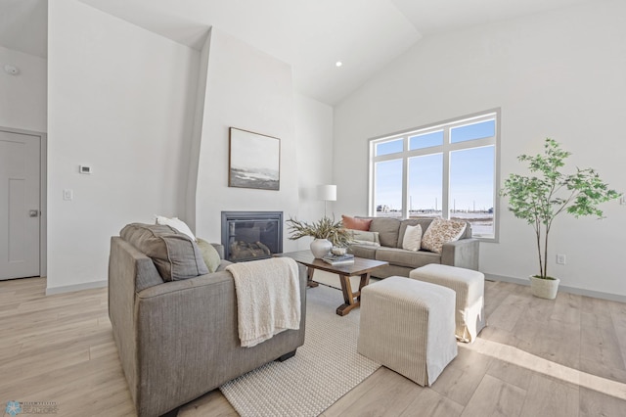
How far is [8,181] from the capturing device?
11.0 feet

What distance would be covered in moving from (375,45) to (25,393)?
537 centimetres

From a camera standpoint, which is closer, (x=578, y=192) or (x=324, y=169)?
(x=578, y=192)

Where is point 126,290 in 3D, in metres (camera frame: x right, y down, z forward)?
(-0.92, 0.41, 1.30)

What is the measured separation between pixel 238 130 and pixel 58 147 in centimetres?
199

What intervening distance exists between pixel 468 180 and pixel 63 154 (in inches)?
207

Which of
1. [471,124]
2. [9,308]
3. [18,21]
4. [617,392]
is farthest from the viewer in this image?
[471,124]

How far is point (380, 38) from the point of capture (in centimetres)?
425

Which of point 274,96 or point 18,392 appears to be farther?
point 274,96

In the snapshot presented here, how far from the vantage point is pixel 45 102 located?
3.54 metres

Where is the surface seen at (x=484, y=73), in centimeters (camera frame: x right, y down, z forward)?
(244, -191, 374)

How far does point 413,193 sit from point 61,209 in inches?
194

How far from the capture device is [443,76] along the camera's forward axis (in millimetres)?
4148

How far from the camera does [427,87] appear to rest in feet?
14.2

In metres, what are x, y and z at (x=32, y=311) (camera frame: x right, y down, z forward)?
(-2.55, 0.94, 2.38)

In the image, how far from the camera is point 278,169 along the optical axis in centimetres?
434

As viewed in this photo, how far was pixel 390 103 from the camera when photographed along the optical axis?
484 centimetres

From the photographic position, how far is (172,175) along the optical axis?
11.9ft

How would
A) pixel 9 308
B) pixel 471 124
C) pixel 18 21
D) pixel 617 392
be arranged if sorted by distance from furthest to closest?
pixel 471 124, pixel 18 21, pixel 9 308, pixel 617 392

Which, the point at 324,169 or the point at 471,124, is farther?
the point at 324,169

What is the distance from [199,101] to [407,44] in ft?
11.6

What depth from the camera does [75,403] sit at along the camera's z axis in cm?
128

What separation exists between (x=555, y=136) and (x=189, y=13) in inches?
186
